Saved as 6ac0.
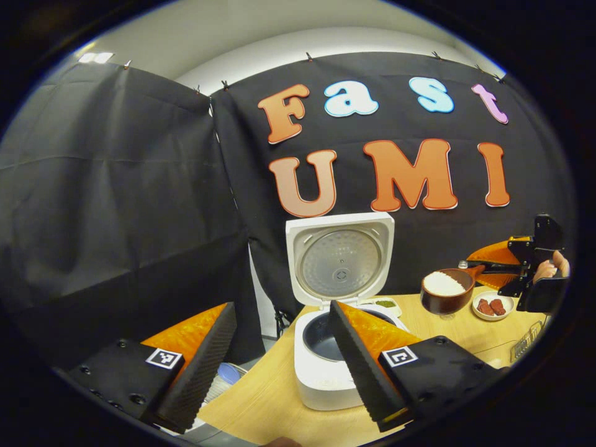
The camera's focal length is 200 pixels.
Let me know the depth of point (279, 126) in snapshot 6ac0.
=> 84.4 centimeters.
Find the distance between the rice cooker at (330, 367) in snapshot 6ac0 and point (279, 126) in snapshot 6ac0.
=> 101.0 centimeters.
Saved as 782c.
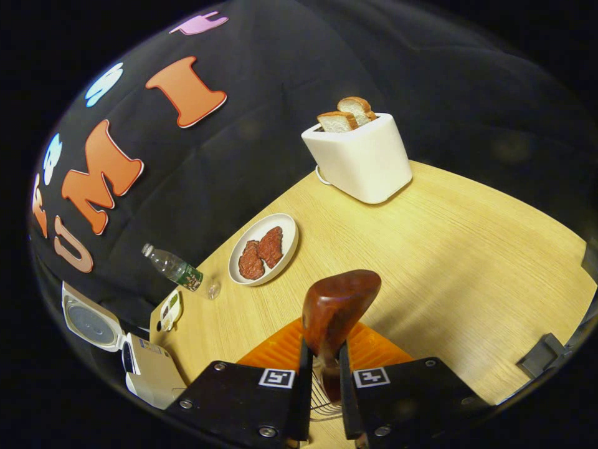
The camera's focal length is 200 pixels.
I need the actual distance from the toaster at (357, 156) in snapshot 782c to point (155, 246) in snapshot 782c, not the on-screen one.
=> 68.2 centimeters.
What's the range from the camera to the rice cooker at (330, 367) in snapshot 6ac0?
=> 25.2 centimeters.
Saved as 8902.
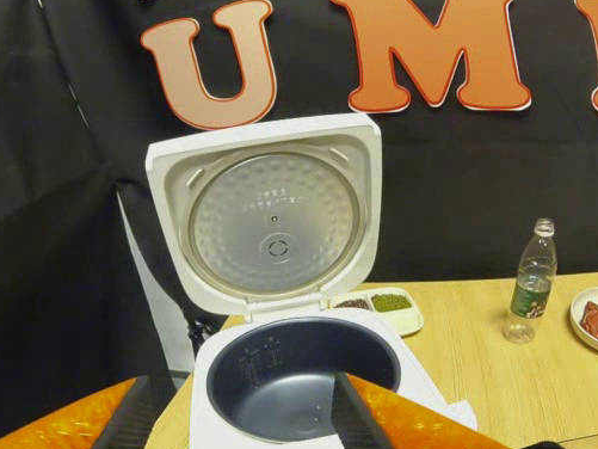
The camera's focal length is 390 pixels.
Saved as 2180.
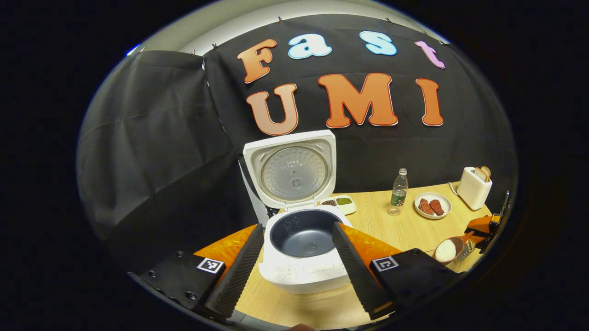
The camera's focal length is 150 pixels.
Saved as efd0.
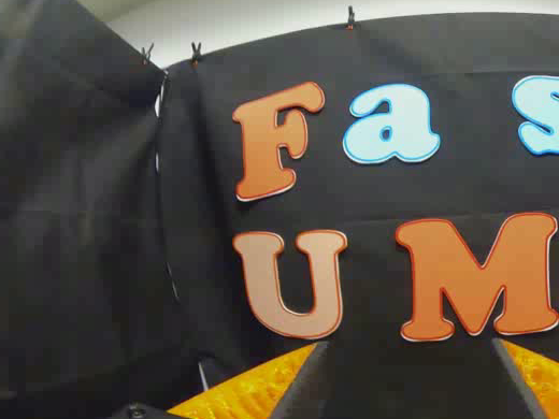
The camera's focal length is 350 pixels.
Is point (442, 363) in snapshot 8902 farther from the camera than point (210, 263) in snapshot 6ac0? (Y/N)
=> N.
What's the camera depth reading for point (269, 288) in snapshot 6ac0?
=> 111.8 centimeters.
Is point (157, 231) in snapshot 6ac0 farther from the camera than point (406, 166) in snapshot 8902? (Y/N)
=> N.
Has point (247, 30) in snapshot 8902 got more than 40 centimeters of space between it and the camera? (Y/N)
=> Y.
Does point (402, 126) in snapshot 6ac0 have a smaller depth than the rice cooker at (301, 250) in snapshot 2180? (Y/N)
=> N.
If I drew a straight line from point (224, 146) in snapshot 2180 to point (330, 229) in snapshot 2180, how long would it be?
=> 82.3 centimeters.
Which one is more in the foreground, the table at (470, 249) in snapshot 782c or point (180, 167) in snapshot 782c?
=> The table at (470, 249) in snapshot 782c.
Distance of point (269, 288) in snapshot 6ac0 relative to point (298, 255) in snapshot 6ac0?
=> 80.0 centimeters.
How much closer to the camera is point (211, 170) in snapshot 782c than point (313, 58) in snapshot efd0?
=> 35.9 centimeters.
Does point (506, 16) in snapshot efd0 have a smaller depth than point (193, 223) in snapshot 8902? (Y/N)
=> N.
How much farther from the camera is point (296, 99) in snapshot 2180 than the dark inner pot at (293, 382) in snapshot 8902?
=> 17.5 centimeters.
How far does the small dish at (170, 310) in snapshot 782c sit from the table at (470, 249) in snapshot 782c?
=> 76.7 centimeters.
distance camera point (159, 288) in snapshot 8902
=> 112.3 centimeters.
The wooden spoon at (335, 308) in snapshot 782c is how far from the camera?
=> 7.5 centimeters.
